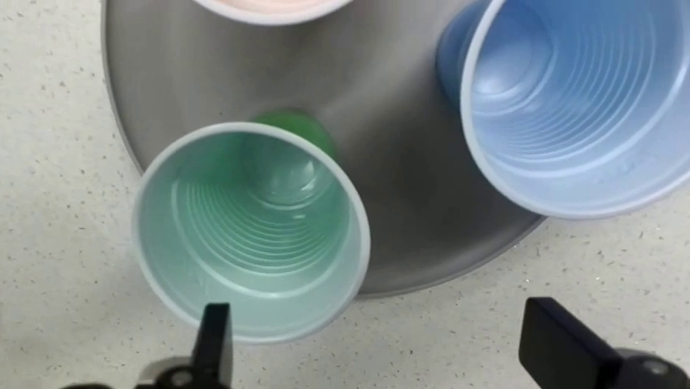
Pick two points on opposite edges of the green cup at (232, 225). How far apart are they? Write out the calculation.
Real size ~ 9.1 cm
Opposite edges: (139, 190), (365, 275)
Size in the image = sqrt((365 - 139)**2 + (275 - 190)**2) = 241 px
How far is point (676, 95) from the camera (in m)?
0.195
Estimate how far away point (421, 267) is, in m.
0.325
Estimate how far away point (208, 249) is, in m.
0.256
